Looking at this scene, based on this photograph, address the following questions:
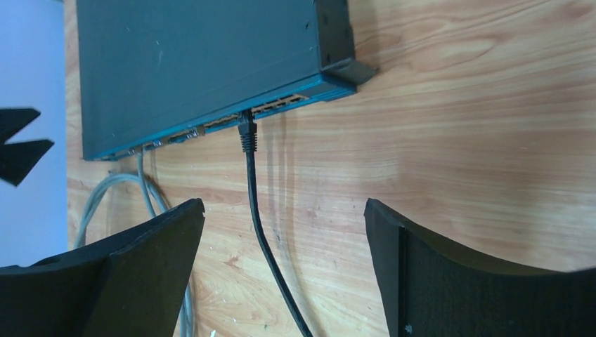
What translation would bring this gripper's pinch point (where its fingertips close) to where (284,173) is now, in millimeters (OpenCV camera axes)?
(-3, -14, 99)

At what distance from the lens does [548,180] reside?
0.459 ft

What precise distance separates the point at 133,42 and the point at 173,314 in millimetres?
325

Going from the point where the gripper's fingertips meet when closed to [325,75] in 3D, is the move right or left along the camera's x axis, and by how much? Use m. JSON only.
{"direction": "right", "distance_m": 0.023}

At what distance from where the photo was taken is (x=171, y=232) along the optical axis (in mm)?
112

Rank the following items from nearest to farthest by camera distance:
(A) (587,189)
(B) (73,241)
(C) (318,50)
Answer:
(A) (587,189) → (C) (318,50) → (B) (73,241)

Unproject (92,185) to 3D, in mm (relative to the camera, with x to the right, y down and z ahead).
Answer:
(-383, 36, 566)

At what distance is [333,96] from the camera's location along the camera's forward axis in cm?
20.7

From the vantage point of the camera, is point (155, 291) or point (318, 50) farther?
point (318, 50)

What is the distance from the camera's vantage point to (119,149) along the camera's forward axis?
368 mm

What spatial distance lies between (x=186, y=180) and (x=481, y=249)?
11.52 inches

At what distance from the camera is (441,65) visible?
17.0cm

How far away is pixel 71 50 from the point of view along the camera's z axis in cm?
66.0

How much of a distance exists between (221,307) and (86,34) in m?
0.43

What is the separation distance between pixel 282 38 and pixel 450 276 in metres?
0.17

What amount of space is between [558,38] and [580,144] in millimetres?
50

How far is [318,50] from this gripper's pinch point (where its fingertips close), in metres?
0.09

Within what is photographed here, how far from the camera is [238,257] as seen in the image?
0.939 ft

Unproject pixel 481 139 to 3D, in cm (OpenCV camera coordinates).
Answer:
(9.8, -1.4, 15.7)

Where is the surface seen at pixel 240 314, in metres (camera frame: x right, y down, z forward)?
(-0.052, 0.140, 0.284)

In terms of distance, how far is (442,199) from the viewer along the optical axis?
0.17 metres

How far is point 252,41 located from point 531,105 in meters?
0.17

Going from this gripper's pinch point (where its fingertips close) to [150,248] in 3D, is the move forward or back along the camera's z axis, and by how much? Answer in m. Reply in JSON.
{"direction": "back", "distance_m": 0.054}

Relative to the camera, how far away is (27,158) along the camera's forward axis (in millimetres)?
438

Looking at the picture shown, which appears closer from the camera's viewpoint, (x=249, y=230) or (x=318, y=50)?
(x=318, y=50)

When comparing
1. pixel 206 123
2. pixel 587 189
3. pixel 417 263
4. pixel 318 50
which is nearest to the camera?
pixel 417 263

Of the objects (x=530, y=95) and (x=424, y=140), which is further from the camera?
(x=424, y=140)
